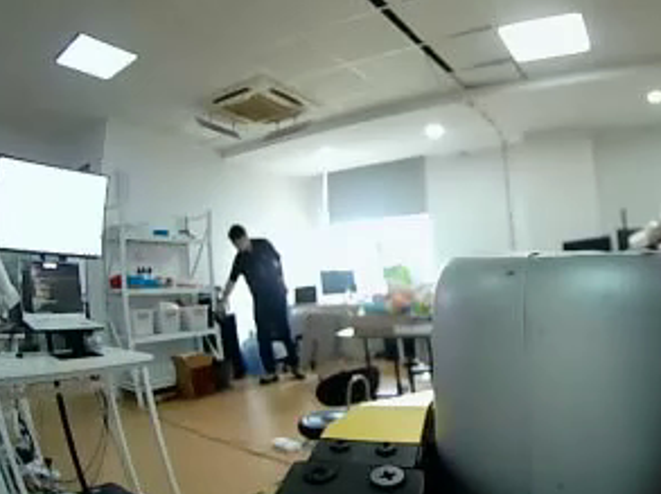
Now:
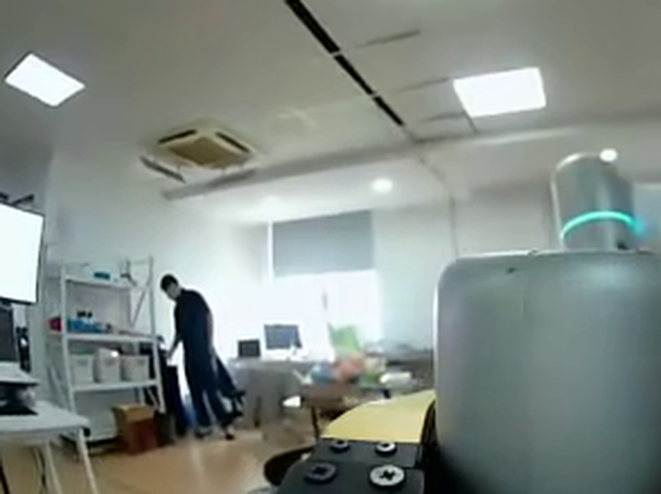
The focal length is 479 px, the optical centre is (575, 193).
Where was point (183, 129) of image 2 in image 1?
[237, 88]
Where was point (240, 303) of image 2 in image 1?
[301, 249]
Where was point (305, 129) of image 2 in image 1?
[357, 80]
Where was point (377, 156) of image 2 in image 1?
[428, 103]
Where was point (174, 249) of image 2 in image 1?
[232, 202]
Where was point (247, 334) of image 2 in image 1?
[304, 282]
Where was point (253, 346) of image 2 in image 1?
[310, 292]
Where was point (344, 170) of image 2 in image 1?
[396, 117]
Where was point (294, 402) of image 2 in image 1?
[348, 333]
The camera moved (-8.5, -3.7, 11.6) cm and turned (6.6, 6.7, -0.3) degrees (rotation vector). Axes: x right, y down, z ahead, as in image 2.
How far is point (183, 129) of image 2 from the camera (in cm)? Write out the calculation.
In image 1: (237, 88)
Lens distortion: too large to triangulate
Estimated depth ≈ 279.6 cm
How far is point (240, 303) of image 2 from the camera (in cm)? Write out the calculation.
In image 1: (301, 249)
Lens distortion: too large to triangulate
Estimated depth ≈ 429.5 cm
